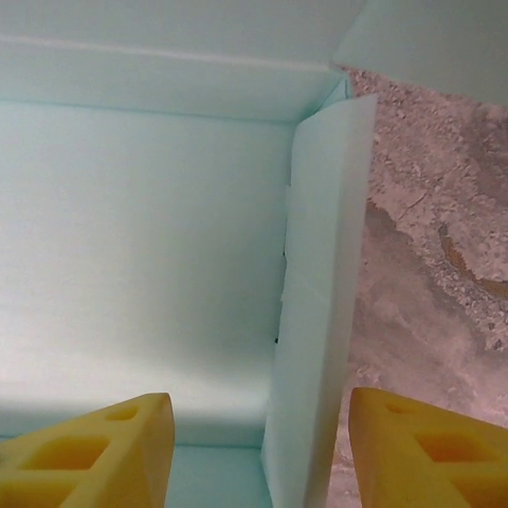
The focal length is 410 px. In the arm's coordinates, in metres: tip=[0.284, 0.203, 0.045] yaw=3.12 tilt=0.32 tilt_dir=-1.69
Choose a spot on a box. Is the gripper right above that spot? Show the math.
Box: at (142, 184)
Spot straight below the gripper: (258, 358)
Offset right in the image ~ -0.031 m
Offset up in the image ~ 0.052 m
Image right, in the arm's axes = (cos(yaw), sin(yaw)) = (cos(3.12), sin(3.12)) = (-1.000, 0.022)
Image up, in the arm's axes = (-sin(yaw), cos(yaw)) = (-0.022, -1.000)
Move = offset right * image right + offset up * image up = -0.031 * (-1.000, 0.022) + 0.052 * (-0.022, -1.000) = (0.030, -0.053) m
Goal = tip + move = (0.284, 0.203) + (0.030, -0.053) = (0.314, 0.150) m
Distance to move = sqrt(0.030**2 + (-0.053)**2) = 0.061 m
Lined up (within 0.02 m)? 0.061 >= 0.02, so no
